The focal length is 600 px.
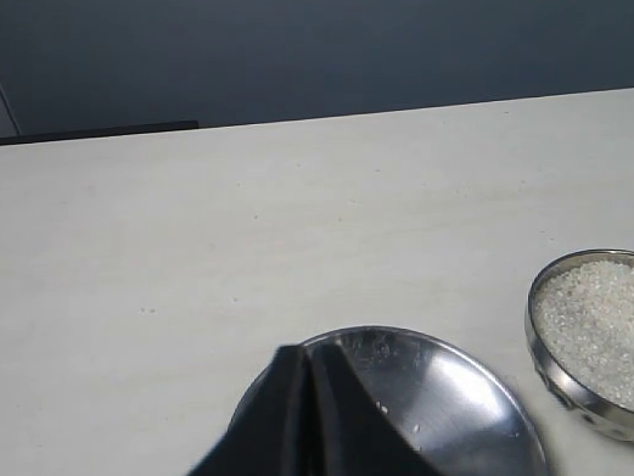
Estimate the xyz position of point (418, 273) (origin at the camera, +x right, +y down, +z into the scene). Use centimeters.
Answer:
(8.6, 3.0, 51.1)

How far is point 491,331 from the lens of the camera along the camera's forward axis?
18.37 inches

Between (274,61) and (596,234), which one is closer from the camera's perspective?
(596,234)

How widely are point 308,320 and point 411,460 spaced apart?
0.40 meters

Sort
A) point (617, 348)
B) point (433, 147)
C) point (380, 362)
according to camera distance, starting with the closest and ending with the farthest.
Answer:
point (617, 348) < point (380, 362) < point (433, 147)

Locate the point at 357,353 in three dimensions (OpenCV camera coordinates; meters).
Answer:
(0.029, 0.085, 0.441)

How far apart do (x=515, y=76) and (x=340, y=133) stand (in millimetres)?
469

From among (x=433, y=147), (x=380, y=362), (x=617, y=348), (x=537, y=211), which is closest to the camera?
(x=617, y=348)

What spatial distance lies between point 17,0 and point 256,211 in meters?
0.50

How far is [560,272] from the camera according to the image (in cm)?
43.5

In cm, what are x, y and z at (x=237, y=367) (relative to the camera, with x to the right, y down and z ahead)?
(-5.9, 9.5, 44.3)

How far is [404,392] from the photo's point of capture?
1.383 ft

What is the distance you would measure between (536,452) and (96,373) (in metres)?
0.30

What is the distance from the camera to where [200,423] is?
0.41m

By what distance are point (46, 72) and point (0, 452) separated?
0.63 metres

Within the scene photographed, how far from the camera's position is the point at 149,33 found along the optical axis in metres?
0.85

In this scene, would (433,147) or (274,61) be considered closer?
(433,147)

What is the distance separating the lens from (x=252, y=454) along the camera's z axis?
78mm

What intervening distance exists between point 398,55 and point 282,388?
0.91 m

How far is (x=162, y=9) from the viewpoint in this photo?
2.723 feet

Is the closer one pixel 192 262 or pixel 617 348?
pixel 617 348

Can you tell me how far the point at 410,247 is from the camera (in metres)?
0.53

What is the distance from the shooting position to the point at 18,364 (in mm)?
446
